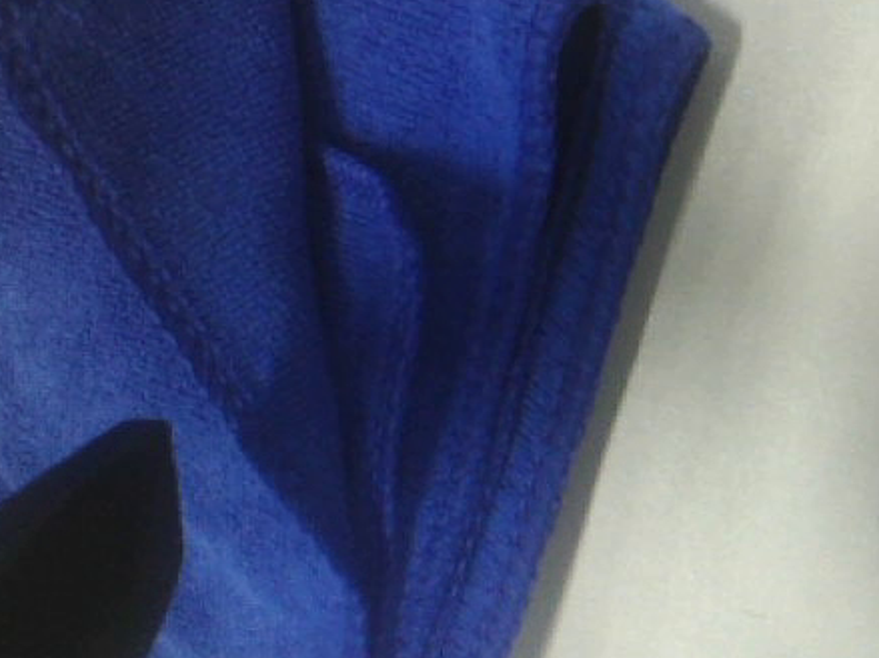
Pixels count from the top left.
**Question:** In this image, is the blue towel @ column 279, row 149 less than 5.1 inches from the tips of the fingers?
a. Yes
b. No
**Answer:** a.

